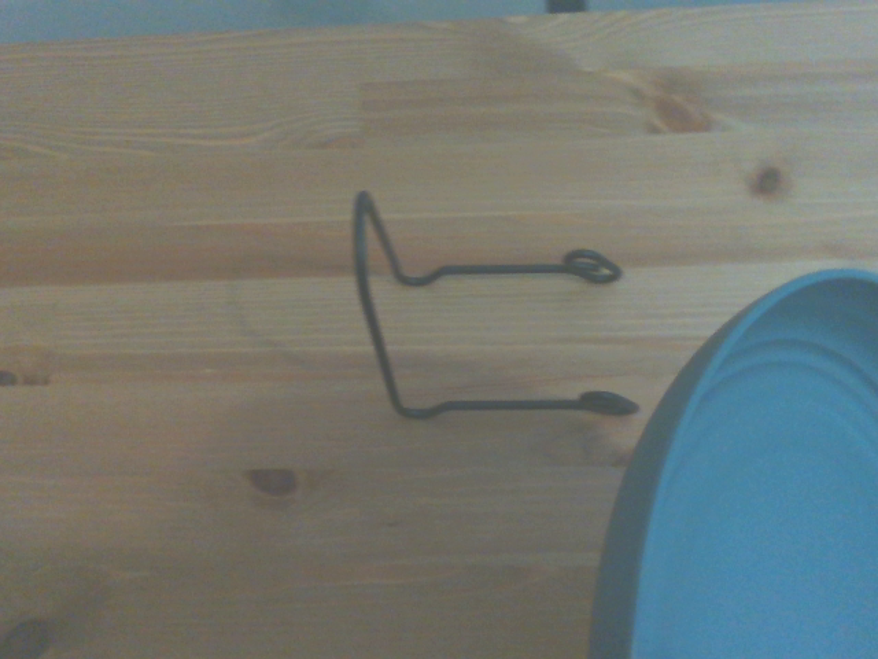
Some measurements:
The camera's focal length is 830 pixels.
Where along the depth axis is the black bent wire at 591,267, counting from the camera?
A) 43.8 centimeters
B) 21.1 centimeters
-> A)
